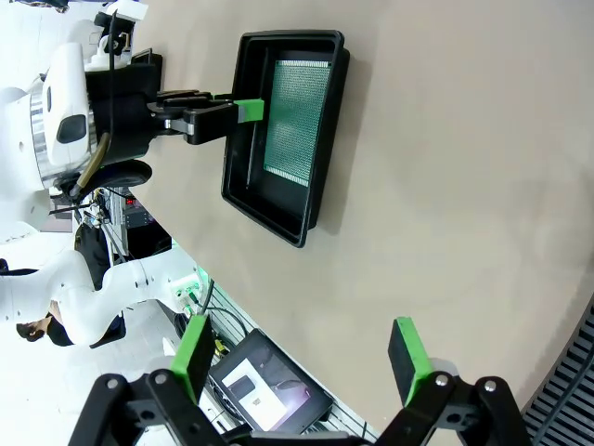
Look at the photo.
**For this photo, is the spot at pixel 97,305 or the spot at pixel 324,111 closer to the camera? Reply in plain English.**
The spot at pixel 324,111 is in front.

**For this photo, is the spot at pixel 388,401 or the spot at pixel 437,269 closer to the camera? Reply in plain English.**
The spot at pixel 437,269 is in front.

**For this photo, is the spot at pixel 327,13 or the spot at pixel 31,363 closer to the camera? Reply in plain English.**
The spot at pixel 327,13 is in front.

**is the camera less than 60 cm away from the spot at pixel 265,312
Answer yes or no.**
yes

